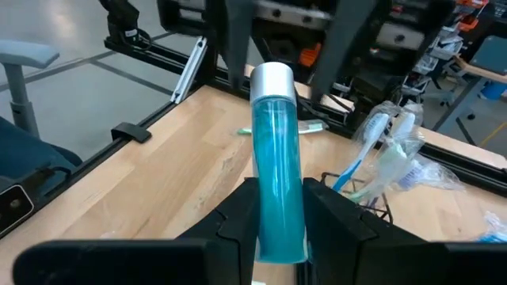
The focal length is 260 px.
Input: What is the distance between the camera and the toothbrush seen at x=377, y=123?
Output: 26.4 centimetres
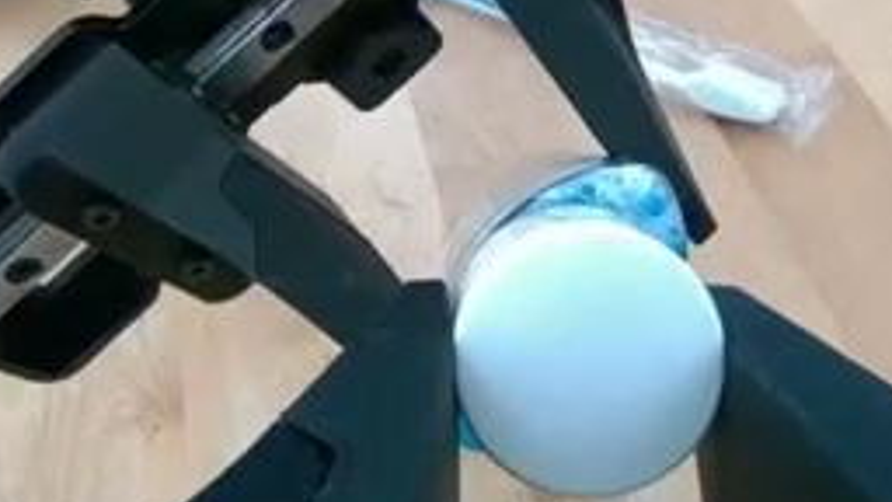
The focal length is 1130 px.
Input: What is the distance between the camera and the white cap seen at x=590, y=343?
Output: 8.9 centimetres
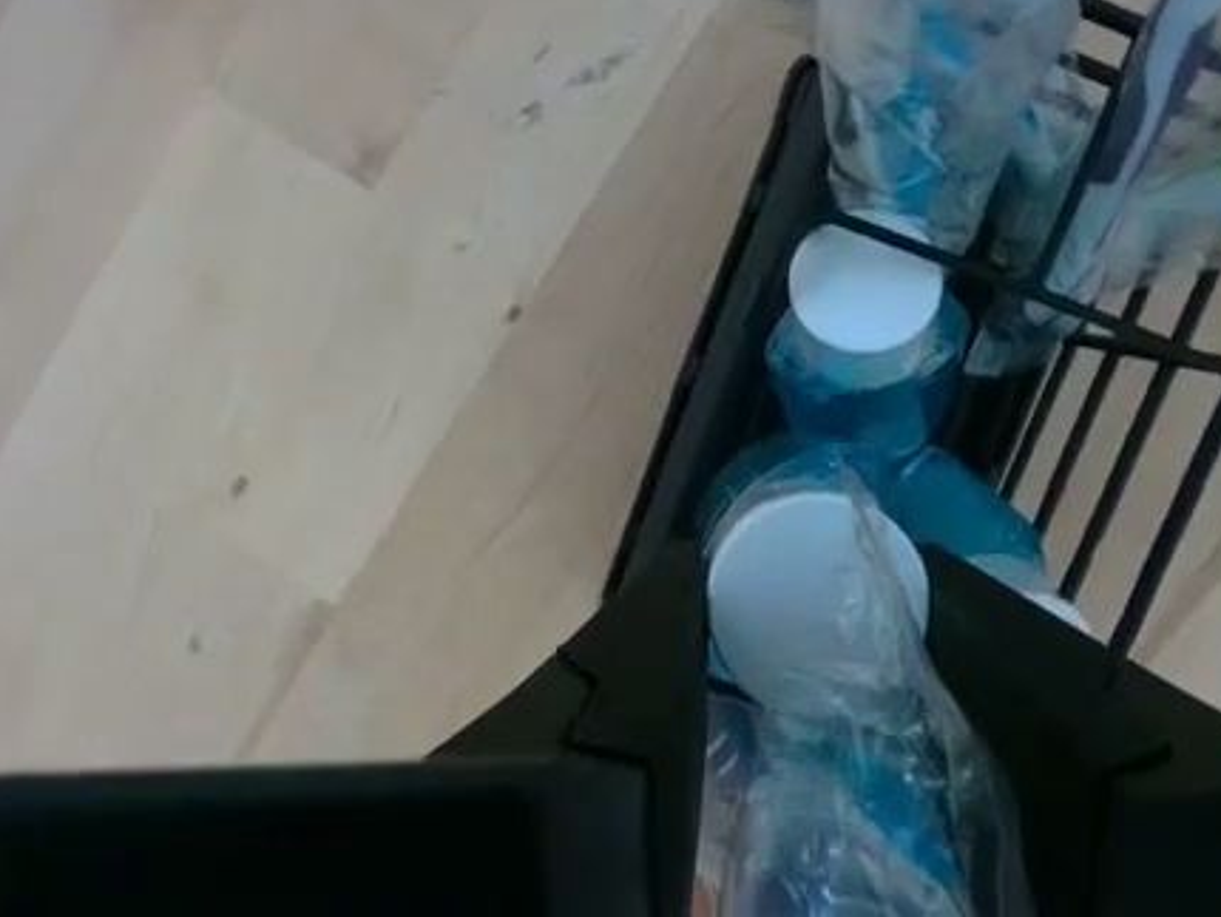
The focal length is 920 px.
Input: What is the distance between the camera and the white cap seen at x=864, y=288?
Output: 12.1 centimetres
